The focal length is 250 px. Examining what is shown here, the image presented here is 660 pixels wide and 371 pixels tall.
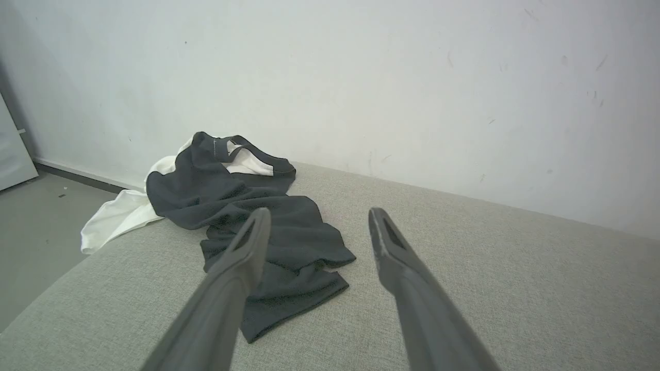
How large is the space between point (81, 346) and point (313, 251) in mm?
217

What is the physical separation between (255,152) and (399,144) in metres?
0.345

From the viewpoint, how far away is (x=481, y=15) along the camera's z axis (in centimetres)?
45.3

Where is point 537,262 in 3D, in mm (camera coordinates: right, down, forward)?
(258, 100, 302)

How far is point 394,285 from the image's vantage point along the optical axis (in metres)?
0.077

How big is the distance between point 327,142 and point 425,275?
0.611 m

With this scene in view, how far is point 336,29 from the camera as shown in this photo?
1.766ft

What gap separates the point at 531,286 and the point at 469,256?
6.6 cm

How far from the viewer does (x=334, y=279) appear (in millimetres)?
250

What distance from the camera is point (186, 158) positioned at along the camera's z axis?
1.299ft

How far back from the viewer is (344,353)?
20.5 cm

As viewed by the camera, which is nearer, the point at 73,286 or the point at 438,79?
the point at 73,286

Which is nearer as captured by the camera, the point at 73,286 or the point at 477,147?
the point at 73,286

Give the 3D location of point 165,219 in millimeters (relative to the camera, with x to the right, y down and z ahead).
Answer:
(-228, 56, 354)

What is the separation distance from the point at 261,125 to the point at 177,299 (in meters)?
0.534

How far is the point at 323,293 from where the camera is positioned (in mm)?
242

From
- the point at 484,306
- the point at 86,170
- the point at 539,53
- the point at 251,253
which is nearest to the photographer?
the point at 251,253

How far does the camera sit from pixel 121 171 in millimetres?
979

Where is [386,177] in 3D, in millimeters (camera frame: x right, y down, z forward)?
(155, -7, 661)

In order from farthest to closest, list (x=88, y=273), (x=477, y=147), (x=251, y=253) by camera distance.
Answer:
(x=477, y=147) → (x=88, y=273) → (x=251, y=253)

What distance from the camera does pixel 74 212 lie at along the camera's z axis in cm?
92.2

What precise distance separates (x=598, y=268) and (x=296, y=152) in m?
0.622

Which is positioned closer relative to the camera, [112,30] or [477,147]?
[477,147]
